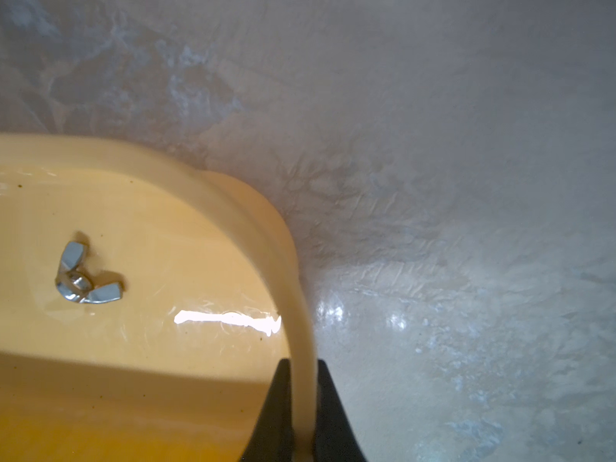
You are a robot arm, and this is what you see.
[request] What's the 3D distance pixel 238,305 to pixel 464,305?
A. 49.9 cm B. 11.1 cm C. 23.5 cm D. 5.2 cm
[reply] B
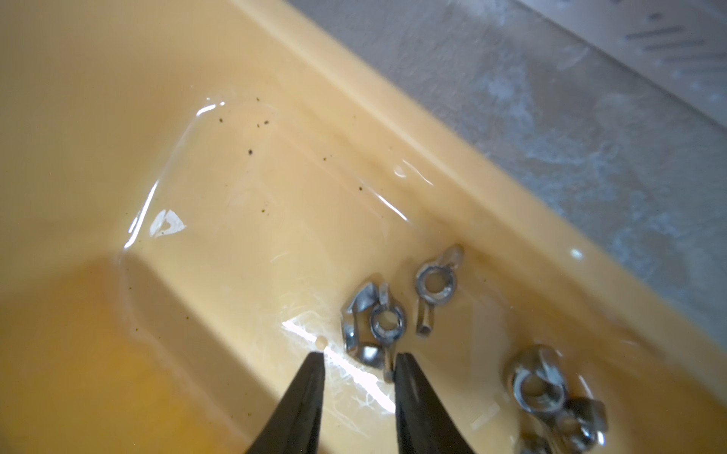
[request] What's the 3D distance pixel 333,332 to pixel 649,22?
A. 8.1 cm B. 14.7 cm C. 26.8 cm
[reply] B
